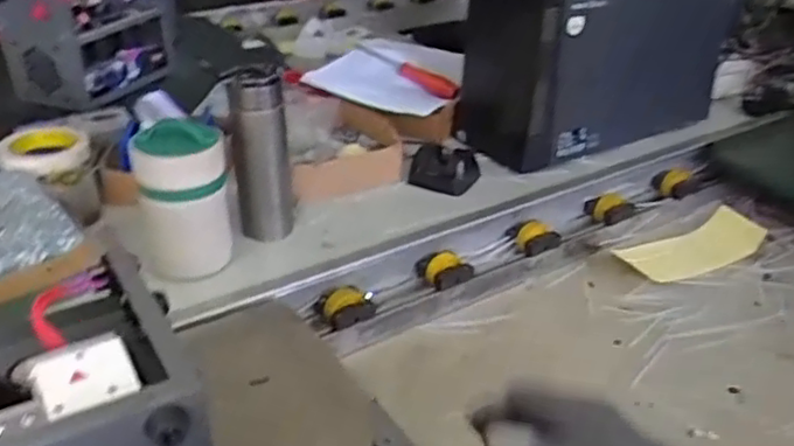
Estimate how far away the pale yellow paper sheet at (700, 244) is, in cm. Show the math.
Edges: (612, 252), (767, 231)
Physical size ≈ 21.4 cm
Size in pixels = √((767 - 612)² + (252 - 231)²) = 156 px
Focal length ≈ 760 px
Depth = focal length · physical size / size in pixels = 760 · 21.4 / 156 = 104.3 cm
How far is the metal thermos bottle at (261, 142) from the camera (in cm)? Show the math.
Edges: (251, 67), (271, 241)
Physical size ≈ 20.8 cm
Size in pixels = √((271 - 251)² + (241 - 67)²) = 175 px
Depth = focal length · physical size / size in pixels = 760 · 20.8 / 175 = 90.3 cm
